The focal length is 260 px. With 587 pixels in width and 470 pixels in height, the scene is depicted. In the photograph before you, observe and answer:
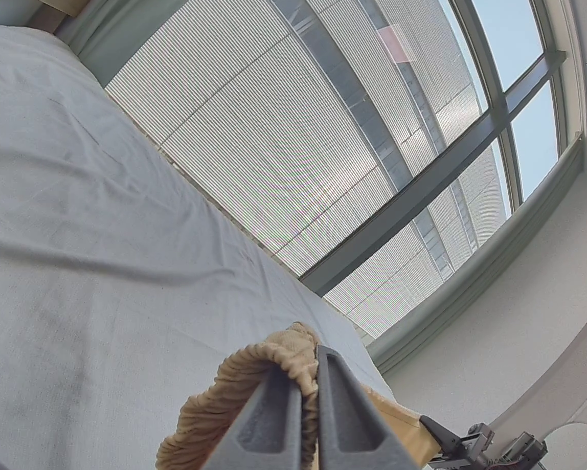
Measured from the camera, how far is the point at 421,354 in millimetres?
1865

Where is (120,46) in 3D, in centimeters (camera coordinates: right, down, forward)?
(-58.4, -61.1, 65.6)

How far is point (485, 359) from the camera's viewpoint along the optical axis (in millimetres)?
1541

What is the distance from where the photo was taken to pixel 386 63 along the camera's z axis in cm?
106.6

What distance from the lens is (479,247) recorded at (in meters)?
1.702

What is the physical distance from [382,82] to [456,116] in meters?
0.598

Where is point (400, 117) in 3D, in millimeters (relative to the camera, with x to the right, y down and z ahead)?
(553, -599, 1224)

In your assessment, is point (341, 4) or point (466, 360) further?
point (466, 360)

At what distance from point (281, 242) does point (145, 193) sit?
0.830 meters

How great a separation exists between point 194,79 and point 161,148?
30.1 cm

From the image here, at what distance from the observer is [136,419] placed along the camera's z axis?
23.2cm

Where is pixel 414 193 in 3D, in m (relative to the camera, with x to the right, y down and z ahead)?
(0.679, -0.226, 1.390)

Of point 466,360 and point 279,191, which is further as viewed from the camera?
point 466,360

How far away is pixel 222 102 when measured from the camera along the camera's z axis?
37.63 inches

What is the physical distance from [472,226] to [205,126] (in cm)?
183.9

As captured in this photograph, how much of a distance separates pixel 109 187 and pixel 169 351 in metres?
0.340

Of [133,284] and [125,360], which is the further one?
[133,284]

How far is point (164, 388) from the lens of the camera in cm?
29.3

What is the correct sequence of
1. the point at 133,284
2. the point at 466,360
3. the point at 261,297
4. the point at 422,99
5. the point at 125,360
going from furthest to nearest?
the point at 466,360
the point at 422,99
the point at 261,297
the point at 133,284
the point at 125,360

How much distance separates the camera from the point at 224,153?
41.56 inches

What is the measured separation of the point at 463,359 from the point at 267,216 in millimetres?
1739

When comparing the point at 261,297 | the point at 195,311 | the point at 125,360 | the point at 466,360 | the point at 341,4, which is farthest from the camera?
the point at 466,360

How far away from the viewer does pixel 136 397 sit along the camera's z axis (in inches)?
9.94
